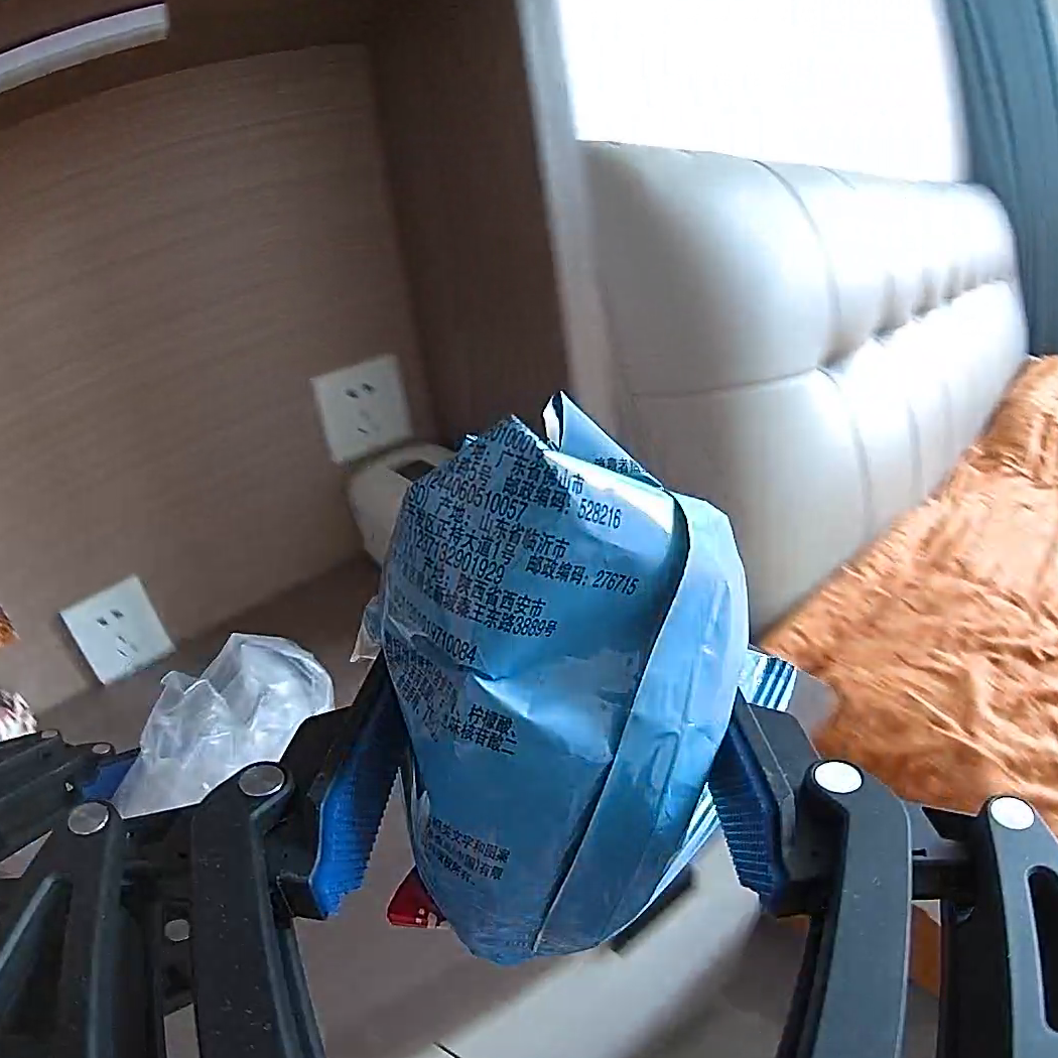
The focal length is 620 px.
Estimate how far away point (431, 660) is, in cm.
8.7
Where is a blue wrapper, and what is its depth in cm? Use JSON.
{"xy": [559, 610], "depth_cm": 8.3}
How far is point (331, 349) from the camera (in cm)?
52.7
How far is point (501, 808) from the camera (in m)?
0.081
